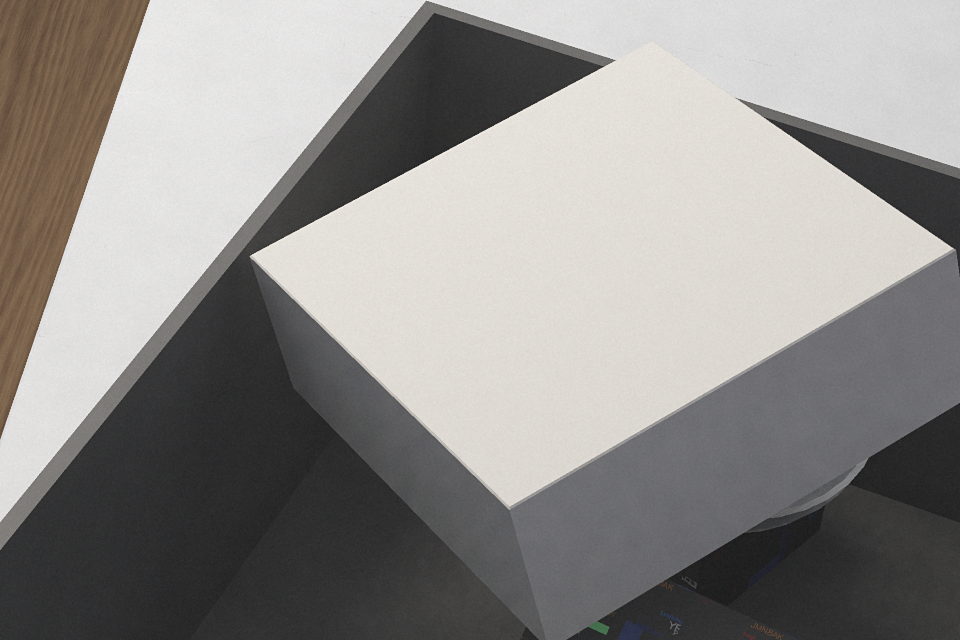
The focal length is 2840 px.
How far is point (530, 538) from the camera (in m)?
1.14
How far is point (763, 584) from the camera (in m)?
1.46
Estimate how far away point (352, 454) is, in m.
1.51
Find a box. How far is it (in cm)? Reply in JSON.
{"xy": [614, 334], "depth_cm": 119.4}
